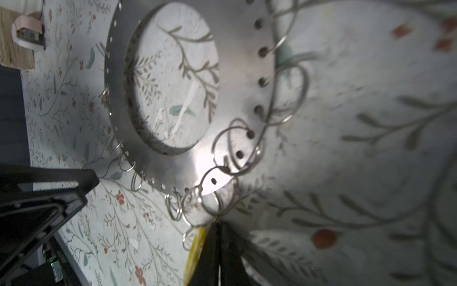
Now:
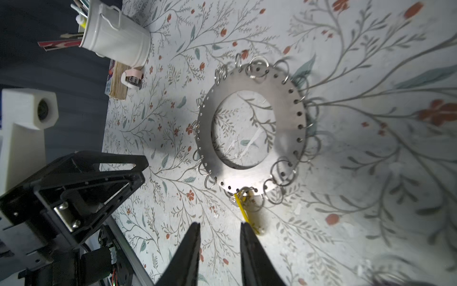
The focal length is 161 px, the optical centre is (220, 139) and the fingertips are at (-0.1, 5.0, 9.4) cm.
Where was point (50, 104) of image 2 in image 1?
out of view
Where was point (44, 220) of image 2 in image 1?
out of view
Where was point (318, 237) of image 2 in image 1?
[299, 269]
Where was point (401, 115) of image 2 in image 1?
out of view
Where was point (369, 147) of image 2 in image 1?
[408, 86]
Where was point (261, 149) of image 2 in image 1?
[200, 118]
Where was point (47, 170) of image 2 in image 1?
out of view
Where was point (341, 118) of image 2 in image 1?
[342, 29]
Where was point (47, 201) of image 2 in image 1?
out of view
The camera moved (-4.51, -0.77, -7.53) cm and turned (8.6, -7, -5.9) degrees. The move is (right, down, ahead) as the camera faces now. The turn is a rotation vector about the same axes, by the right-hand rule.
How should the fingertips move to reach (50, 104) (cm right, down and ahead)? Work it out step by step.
Same point in image 1: out of view, so can't triangulate
Estimated depth ≈ 16.1 cm
Right of the camera ≈ -17.1 cm
Down from the camera ≈ -3.2 cm
From the fingertips = (right, down, depth) - fingertips = (-17.1, -3.2, 16.1) - (-0.1, 5.0, 9.4) = (-17.0, -8.2, 6.7) cm
Between the fingers? no
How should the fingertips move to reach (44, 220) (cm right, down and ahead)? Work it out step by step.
Same point in image 1: out of view, so can't triangulate
Estimated depth ≈ 14.2 cm
Right of the camera ≈ -15.6 cm
Down from the camera ≈ 6.8 cm
From the fingertips = (right, down, depth) - fingertips = (-15.6, 6.8, 14.2) - (-0.1, 5.0, 9.4) = (-15.5, 1.8, 4.8) cm
Between the fingers? no
